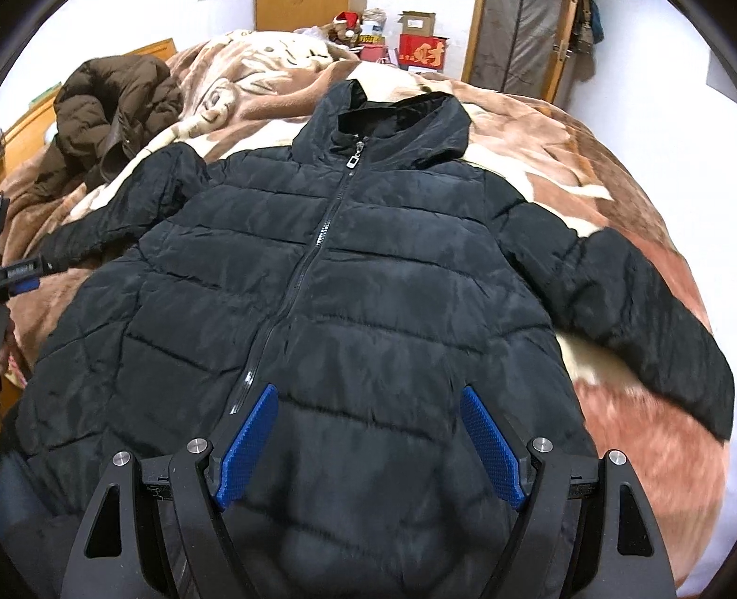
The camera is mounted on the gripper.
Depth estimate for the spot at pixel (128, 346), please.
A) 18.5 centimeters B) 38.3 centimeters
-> A
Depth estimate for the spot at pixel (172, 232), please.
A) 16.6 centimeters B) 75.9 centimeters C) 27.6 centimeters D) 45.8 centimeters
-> C
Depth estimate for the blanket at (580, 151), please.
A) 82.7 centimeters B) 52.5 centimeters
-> B
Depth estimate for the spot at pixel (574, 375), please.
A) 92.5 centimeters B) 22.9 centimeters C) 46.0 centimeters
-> B
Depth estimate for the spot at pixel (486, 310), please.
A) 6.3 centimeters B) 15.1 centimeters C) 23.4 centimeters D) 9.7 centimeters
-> C
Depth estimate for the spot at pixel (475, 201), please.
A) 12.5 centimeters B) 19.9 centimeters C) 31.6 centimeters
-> C
